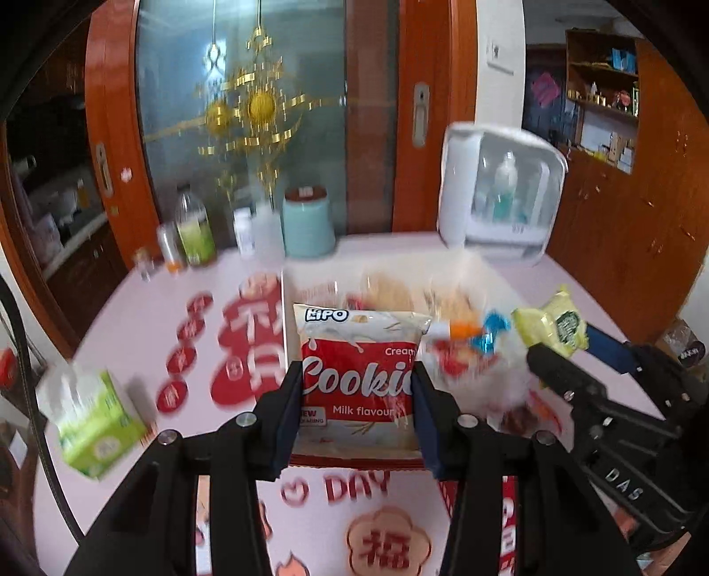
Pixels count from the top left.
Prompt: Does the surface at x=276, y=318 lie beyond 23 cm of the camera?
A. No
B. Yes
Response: B. Yes

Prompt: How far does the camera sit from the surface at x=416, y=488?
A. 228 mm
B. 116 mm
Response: A. 228 mm

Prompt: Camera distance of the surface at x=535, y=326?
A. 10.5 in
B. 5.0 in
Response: B. 5.0 in

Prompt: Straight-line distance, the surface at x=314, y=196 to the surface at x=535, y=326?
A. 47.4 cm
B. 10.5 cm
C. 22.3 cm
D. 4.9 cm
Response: A. 47.4 cm

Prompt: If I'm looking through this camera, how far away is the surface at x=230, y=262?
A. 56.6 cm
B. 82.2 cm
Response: A. 56.6 cm

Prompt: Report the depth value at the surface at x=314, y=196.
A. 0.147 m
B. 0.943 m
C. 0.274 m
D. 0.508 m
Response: D. 0.508 m

